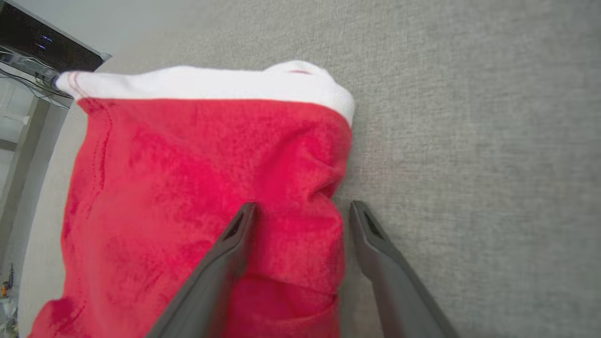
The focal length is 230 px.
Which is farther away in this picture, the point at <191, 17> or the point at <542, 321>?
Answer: The point at <191, 17>.
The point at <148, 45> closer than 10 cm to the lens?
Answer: Nope.
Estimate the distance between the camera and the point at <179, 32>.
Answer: 21.6 cm.
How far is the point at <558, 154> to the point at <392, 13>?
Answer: 9.3 cm.
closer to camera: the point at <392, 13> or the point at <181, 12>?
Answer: The point at <392, 13>.
